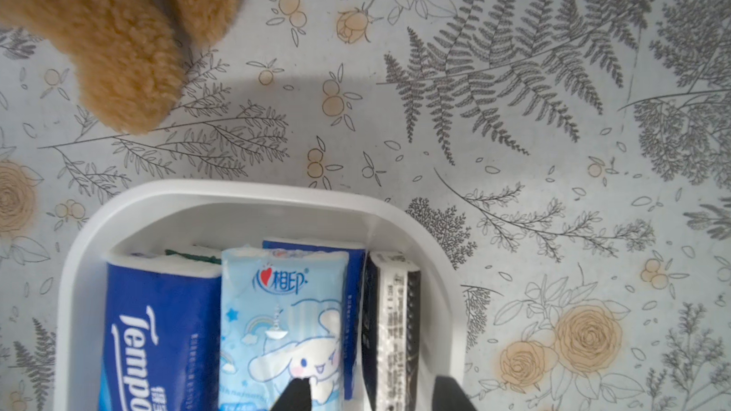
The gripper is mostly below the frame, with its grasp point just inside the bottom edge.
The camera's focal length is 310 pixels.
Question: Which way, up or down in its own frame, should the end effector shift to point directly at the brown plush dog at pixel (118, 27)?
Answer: Move up.

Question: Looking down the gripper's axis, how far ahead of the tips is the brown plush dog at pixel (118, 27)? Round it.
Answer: About 9 cm, forward only.

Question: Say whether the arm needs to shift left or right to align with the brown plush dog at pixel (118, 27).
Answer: Left.

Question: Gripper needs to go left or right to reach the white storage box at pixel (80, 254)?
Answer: Going by the photo, left.

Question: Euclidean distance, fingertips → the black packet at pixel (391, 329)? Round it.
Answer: roughly 4 cm

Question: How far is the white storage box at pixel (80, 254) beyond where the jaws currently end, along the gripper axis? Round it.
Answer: Approx. 4 cm.

